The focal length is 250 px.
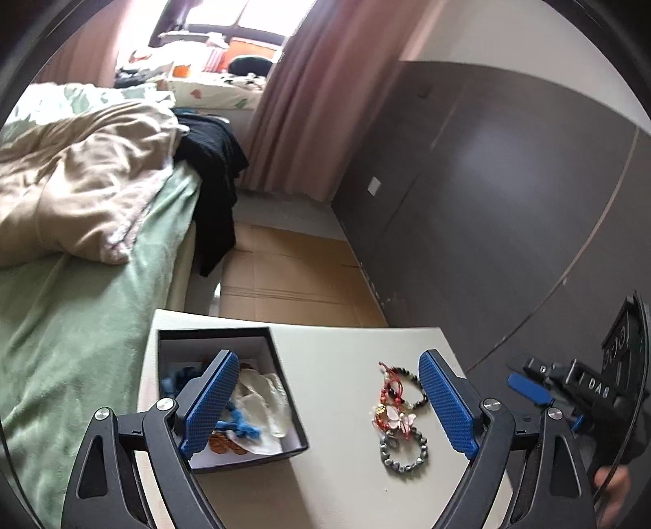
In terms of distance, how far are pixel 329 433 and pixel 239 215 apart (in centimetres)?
125.8

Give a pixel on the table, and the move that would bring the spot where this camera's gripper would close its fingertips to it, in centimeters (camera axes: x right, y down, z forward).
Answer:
(337, 366), offset (1.2, 6.5, 15.9)

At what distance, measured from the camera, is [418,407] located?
0.28m

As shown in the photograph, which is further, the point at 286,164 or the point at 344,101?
the point at 286,164

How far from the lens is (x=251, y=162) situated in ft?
4.32

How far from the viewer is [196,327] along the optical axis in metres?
0.25

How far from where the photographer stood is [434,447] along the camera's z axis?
242mm

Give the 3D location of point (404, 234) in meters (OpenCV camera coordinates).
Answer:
(0.331, -0.211, 1.035)

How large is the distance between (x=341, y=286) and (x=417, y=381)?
0.84 meters

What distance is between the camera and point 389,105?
1162mm

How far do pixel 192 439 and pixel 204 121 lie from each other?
115.4 centimetres

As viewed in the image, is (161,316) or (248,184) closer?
(161,316)

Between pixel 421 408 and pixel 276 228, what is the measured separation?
1187 millimetres

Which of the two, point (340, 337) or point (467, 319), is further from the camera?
point (467, 319)

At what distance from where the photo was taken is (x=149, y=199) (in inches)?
13.84

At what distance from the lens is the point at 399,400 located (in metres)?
0.27

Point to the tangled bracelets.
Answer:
(401, 419)

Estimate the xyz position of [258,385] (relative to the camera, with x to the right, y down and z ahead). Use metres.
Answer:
(-0.060, 0.089, 0.199)

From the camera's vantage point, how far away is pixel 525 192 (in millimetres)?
532
